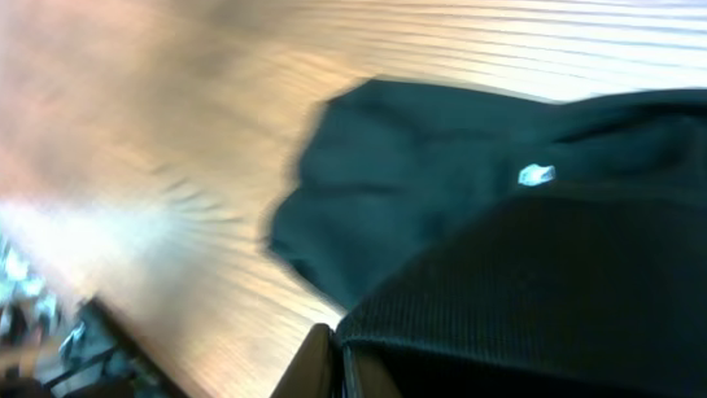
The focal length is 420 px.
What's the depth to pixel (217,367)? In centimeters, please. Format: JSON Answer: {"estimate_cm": 41.9}
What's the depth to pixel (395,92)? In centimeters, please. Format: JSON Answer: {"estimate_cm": 32.1}
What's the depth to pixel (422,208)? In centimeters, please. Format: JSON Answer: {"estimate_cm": 31.0}
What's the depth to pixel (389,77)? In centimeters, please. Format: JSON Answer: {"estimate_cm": 32.5}
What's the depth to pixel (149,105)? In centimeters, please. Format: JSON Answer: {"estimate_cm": 47.4}
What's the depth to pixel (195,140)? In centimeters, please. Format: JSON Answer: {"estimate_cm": 43.5}
